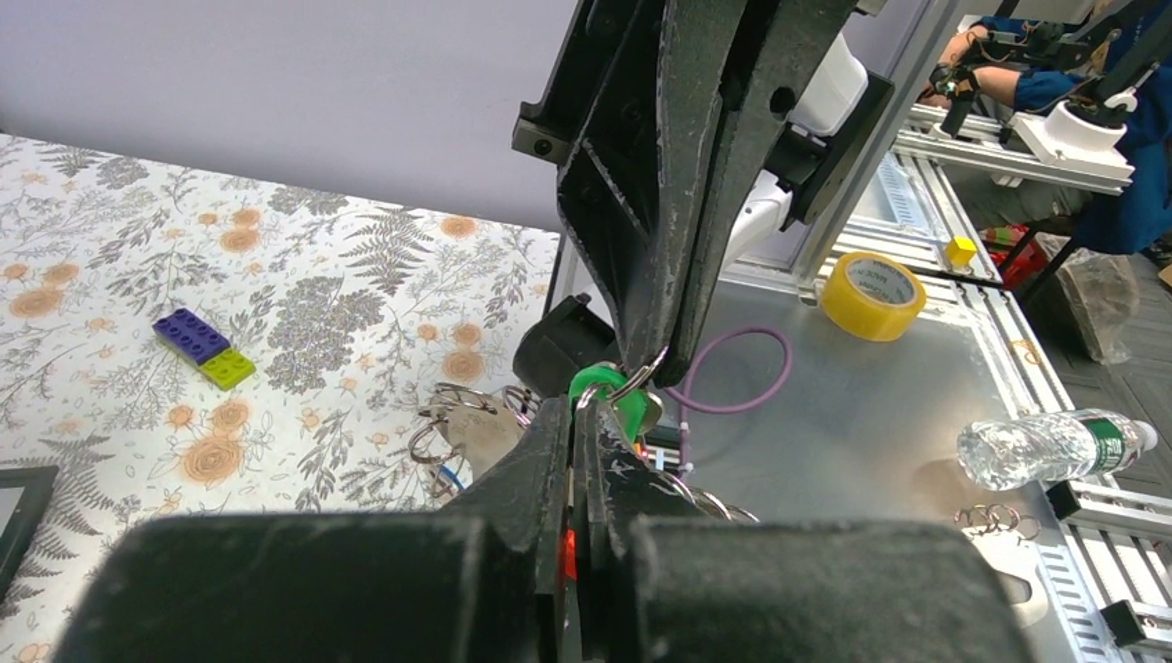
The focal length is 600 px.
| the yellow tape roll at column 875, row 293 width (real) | 10cm |
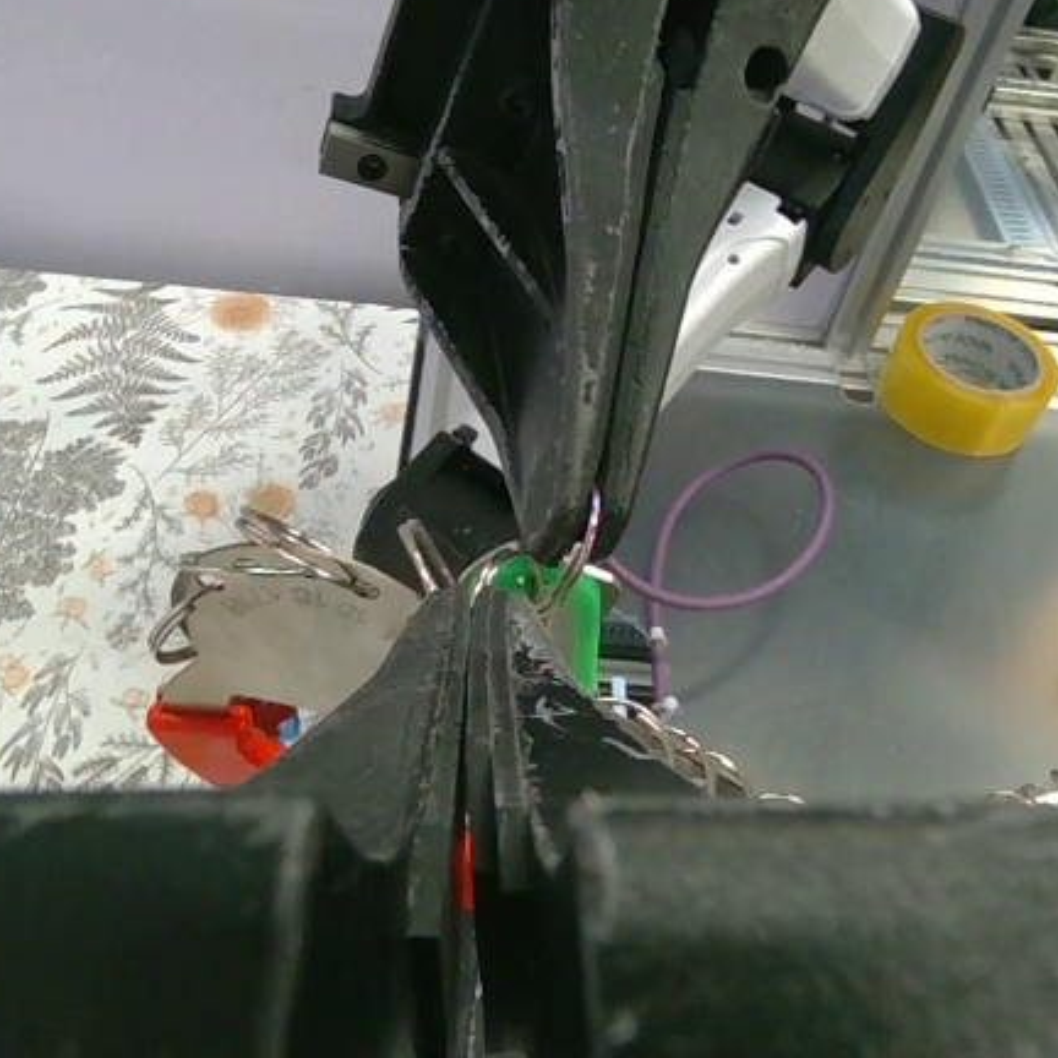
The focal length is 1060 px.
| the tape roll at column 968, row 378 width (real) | 10cm |
